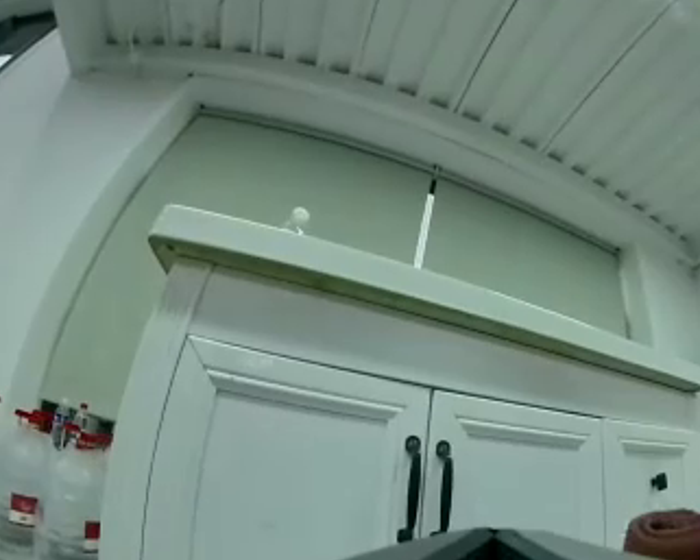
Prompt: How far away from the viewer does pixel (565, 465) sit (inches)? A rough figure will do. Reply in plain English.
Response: 13 inches from the camera.

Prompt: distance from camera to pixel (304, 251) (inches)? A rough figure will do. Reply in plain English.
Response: 17 inches from the camera.

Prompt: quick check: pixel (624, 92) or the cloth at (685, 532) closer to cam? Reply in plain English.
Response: It's the cloth at (685, 532).

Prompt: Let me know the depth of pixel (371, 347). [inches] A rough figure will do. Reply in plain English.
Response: 16 inches, roughly.

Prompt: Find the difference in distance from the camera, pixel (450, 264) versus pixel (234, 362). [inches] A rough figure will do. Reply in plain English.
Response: By about 63 inches.

